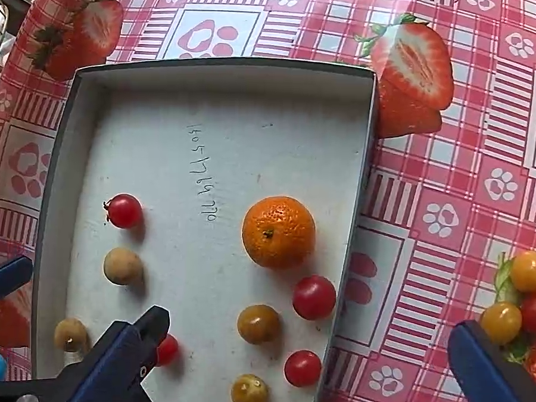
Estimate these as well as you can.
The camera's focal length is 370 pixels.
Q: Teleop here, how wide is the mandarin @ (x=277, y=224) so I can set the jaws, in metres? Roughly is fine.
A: About 0.03 m, judging by the image.
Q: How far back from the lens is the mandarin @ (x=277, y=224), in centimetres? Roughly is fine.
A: I'd estimate 17 cm.
